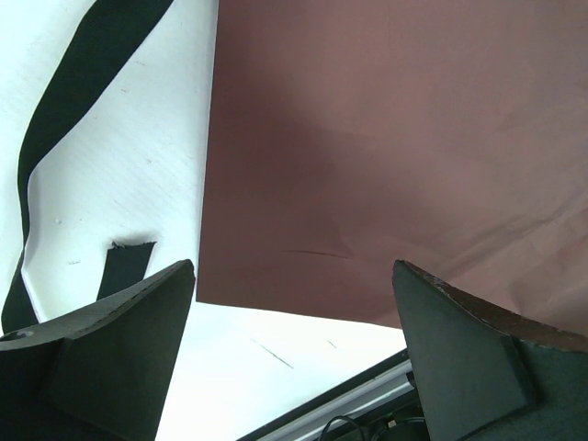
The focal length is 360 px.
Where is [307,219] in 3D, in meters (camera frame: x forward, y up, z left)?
(0.218, 0.004, -0.007)

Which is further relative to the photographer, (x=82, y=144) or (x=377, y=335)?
(x=377, y=335)

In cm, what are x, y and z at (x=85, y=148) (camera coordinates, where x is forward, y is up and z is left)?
(18.9, 4.1, 11.1)

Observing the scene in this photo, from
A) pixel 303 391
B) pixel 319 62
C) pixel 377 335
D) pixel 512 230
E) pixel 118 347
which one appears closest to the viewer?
pixel 118 347

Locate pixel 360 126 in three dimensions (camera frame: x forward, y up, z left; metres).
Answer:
(0.190, 0.053, -0.034)

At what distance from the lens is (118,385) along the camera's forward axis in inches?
3.39

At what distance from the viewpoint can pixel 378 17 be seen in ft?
0.537

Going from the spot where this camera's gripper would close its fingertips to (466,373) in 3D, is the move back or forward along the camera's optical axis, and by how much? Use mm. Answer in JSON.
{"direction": "back", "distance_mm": 64}

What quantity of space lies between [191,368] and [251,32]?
24.3cm

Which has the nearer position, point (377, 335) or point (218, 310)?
point (218, 310)

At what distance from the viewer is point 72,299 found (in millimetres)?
242

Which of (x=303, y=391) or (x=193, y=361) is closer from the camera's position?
(x=193, y=361)

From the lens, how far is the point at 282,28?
0.164 meters

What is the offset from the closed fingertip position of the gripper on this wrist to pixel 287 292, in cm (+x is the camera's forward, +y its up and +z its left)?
(9.8, -2.8, 0.5)

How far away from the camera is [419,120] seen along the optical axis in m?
0.190

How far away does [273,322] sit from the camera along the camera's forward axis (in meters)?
0.262

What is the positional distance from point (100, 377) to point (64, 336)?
14mm

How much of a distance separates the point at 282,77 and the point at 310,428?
12.28 inches

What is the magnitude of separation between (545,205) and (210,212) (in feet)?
0.674

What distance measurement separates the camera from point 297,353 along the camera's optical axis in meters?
0.281

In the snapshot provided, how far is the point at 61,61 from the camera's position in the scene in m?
0.166

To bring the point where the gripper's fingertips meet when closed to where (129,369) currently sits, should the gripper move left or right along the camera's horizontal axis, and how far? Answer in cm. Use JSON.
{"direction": "left", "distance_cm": 4.1}

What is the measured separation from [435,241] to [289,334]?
0.409 feet

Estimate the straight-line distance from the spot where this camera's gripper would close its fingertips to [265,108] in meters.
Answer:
0.085

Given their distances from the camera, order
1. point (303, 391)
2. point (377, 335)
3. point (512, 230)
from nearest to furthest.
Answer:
point (512, 230) < point (377, 335) < point (303, 391)

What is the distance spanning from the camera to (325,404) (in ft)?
1.063

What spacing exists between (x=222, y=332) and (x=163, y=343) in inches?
6.11
